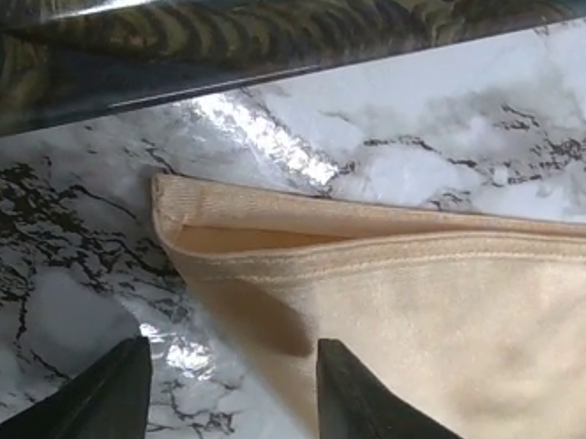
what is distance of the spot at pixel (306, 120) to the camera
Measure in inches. about 5.9 inches
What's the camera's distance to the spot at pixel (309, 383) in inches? about 7.0 inches
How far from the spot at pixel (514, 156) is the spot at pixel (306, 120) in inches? about 2.6 inches
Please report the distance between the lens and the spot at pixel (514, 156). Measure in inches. about 7.3 inches
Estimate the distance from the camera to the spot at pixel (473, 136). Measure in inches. about 6.9 inches
